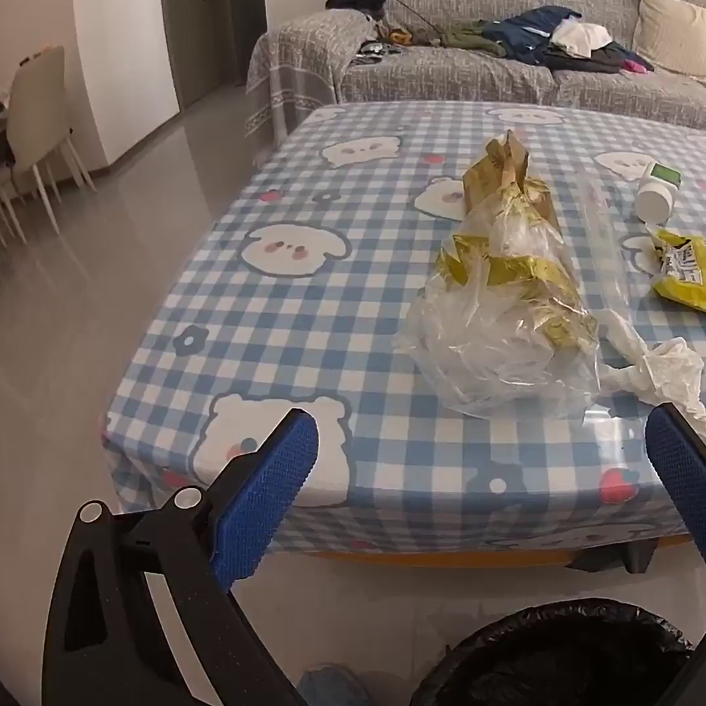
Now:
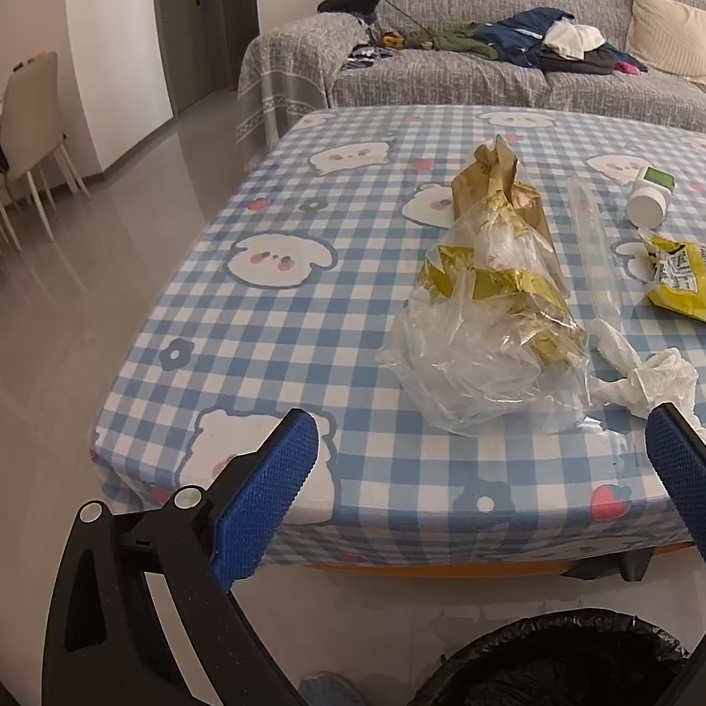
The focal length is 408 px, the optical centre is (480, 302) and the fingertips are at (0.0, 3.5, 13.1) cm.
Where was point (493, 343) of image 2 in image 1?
[507, 328]
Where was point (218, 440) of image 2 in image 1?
[233, 424]
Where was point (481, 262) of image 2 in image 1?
[496, 250]
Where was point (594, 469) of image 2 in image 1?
[603, 453]
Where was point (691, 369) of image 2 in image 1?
[697, 358]
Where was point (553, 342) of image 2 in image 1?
[565, 328]
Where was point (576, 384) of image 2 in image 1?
[586, 370]
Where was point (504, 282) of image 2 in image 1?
[518, 270]
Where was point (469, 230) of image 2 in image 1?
[483, 220]
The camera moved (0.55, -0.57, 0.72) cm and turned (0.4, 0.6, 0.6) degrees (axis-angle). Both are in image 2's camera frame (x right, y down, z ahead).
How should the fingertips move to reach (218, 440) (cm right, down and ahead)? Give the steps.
Match in image 1: (233, 424)
Lens distortion: too large to triangulate
Depth by eye ≈ 19.1 cm
Right of the camera ≈ -15.2 cm
Down from the camera ≈ 8.1 cm
From the fingertips = (right, down, depth) - fingertips = (-15.2, 8.1, 19.1) - (0.0, 3.5, 13.1) = (-15.2, 4.6, 6.0) cm
Between the fingers? no
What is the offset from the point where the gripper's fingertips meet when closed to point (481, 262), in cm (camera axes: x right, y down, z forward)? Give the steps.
Match in image 1: (496, 250)
Lens distortion: small
Corrected for the turn = (496, 250) rotated by (-0.4, -0.6, -0.6) degrees = (491, 253)
Disparity in x = 491 - 481 = 10 px
Pixels from centre = 491 - 480 = 11 px
Depth = (focal length * move right - pixels from centre * move ahead) / disparity = (408 * 0.55 - 11 * 0.72) / 10 = (224.4 - 7.92) / 10 = 216.48 / 10 = 21.6 cm
Right of the camera = (x - centre x) * depth / focal length = (481 - 480) * 21.6 / 408 = 0.1 cm
Down from the camera = (y - centre y) * depth / focal length = (262 - 302) * 21.6 / 408 = -2.1 cm
From the fingertips = (right, down, depth) - fingertips = (0.1, -2.1, 21.6) - (0.0, 3.5, 13.1) = (0.1, -5.6, 8.5) cm
Between the fingers? no
